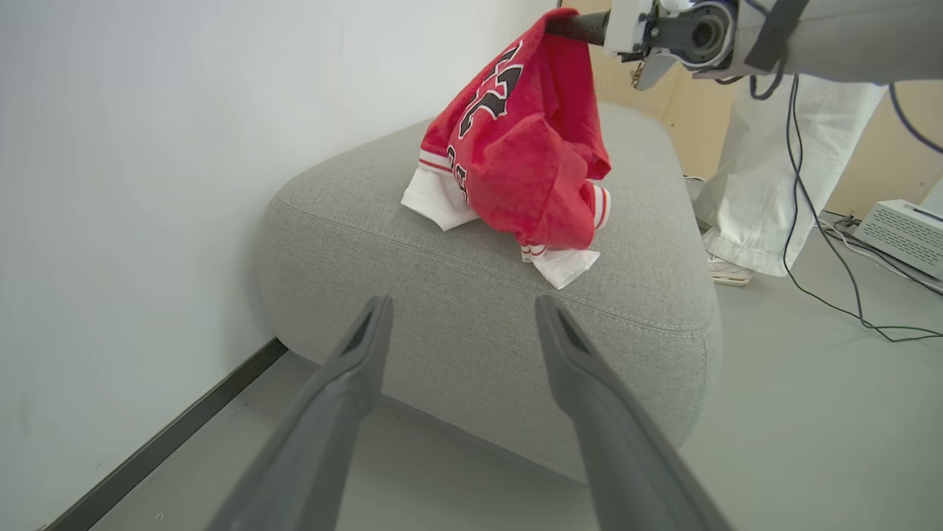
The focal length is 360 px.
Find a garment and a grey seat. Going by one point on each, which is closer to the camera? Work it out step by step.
Garment: at (745, 207), depth ≈ 89.5 cm
Grey seat: at (351, 248), depth ≈ 38.4 cm
Depths: 38.4 < 89.5
Closer to the camera: grey seat
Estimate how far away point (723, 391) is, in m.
0.683
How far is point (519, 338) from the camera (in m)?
0.341
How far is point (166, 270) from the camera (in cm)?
40.2
